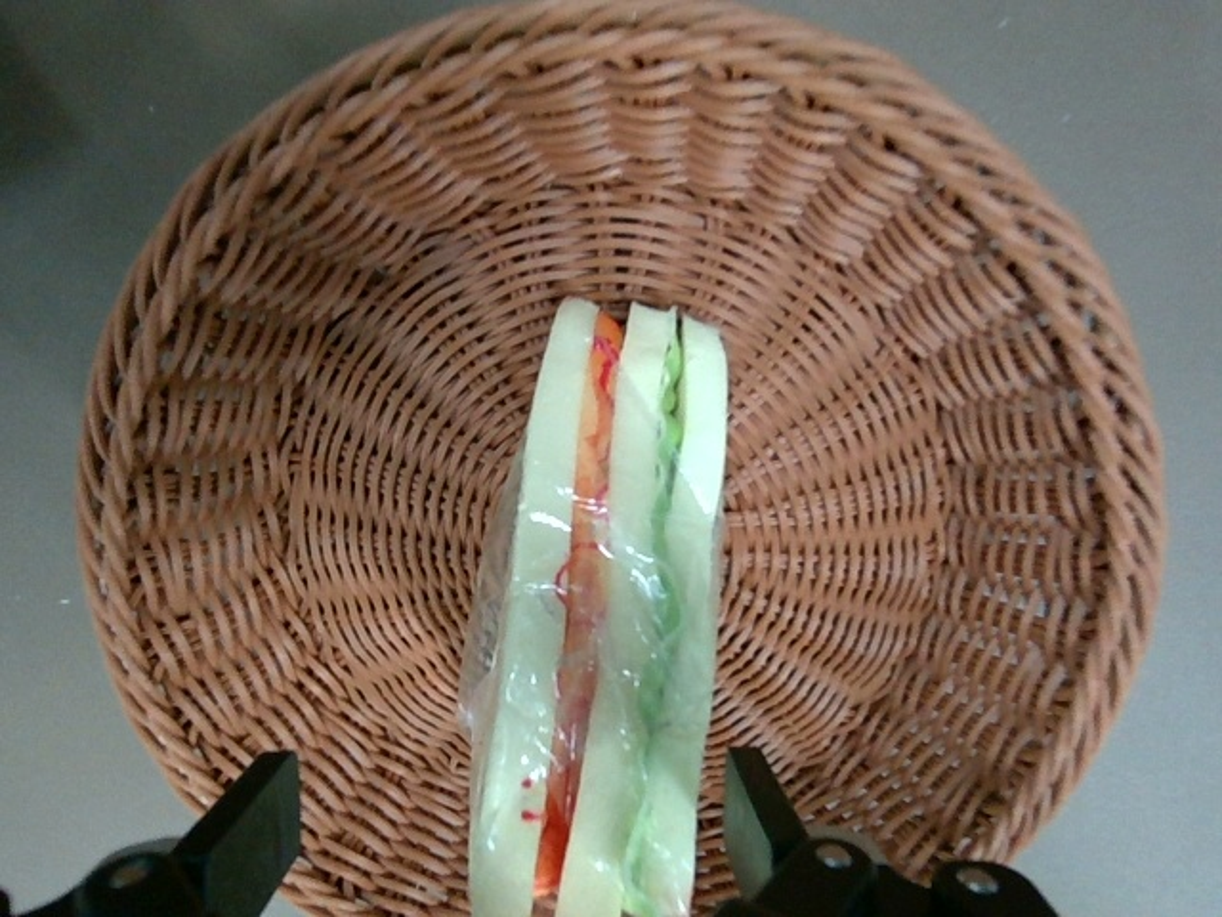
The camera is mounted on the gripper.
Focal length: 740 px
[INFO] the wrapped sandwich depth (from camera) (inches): 6.2
